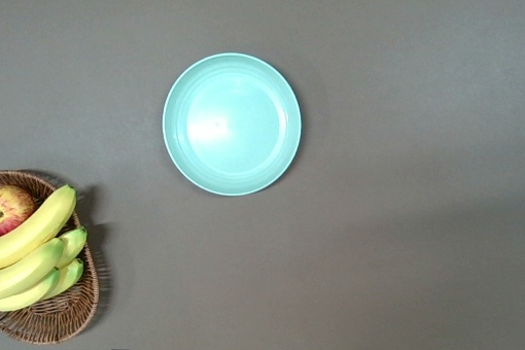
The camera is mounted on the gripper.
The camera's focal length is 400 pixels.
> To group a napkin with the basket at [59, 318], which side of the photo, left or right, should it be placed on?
left
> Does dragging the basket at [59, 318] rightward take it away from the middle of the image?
no
